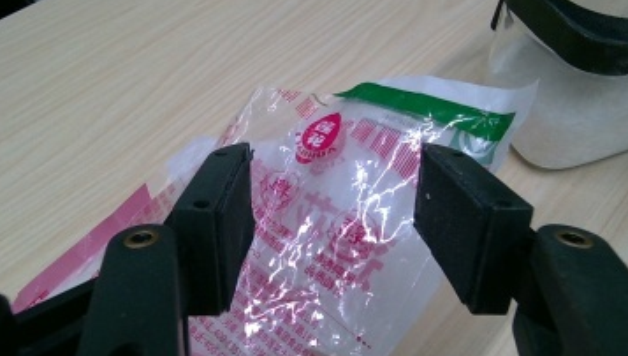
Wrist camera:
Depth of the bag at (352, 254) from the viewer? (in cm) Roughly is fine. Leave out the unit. 15
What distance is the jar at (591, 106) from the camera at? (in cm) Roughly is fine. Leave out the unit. 16
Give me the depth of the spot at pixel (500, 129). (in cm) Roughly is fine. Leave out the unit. 14
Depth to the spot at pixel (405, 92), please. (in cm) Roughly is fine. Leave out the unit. 17
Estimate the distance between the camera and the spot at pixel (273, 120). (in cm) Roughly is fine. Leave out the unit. 18
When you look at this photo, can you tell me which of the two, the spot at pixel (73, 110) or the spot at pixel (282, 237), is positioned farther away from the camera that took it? spot at pixel (73, 110)
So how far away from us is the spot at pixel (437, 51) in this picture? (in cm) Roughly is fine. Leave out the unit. 27
